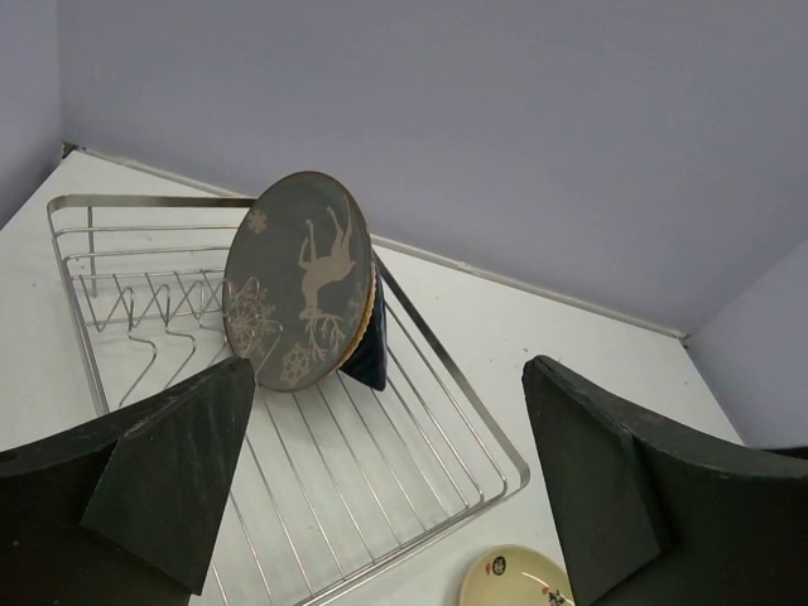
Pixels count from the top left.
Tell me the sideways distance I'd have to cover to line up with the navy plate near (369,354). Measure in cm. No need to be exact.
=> Left by 3cm.
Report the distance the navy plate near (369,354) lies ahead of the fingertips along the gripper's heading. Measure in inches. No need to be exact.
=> 8in.
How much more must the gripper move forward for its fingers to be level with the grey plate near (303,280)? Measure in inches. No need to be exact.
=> 9in.
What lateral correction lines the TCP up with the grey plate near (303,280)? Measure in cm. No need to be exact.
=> Left by 9cm.
